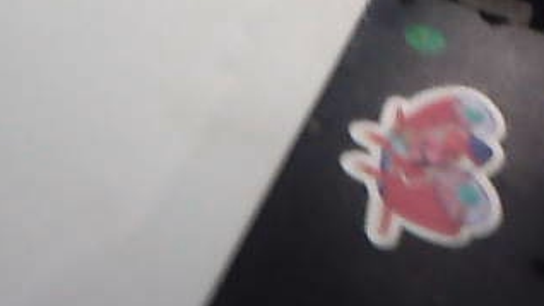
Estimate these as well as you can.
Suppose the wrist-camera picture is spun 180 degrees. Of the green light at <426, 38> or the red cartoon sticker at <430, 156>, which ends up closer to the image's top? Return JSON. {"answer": "the red cartoon sticker"}
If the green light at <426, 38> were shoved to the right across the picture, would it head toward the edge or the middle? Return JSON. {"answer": "the edge"}
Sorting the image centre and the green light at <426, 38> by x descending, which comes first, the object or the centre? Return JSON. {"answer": "the object"}
